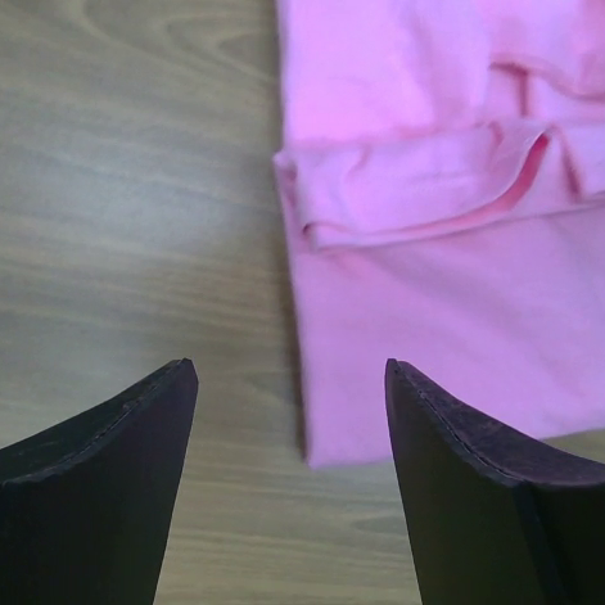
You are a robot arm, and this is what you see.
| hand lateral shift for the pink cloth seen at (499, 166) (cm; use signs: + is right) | +9.3 |
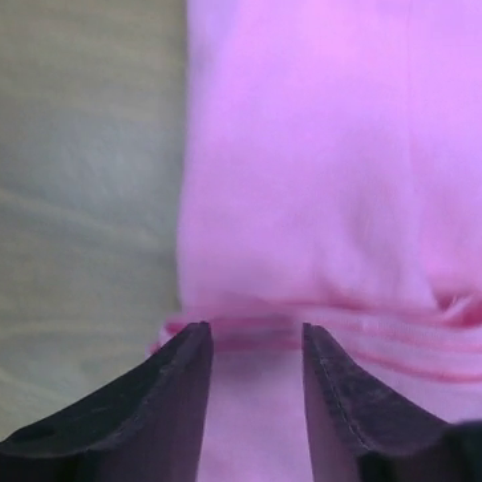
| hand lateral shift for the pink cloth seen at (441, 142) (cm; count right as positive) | +6.0 |
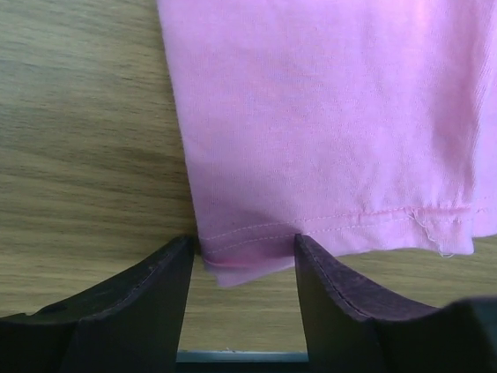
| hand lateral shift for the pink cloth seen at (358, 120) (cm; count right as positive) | +4.6 |
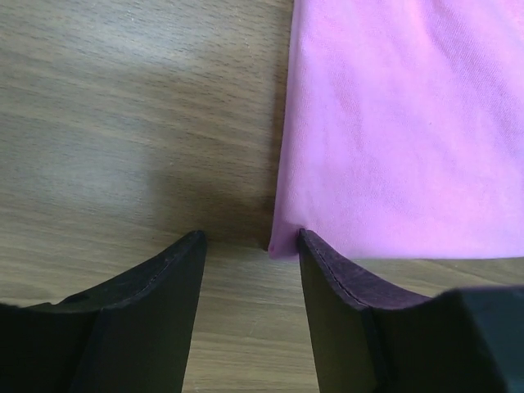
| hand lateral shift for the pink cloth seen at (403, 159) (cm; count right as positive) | +7.2 |
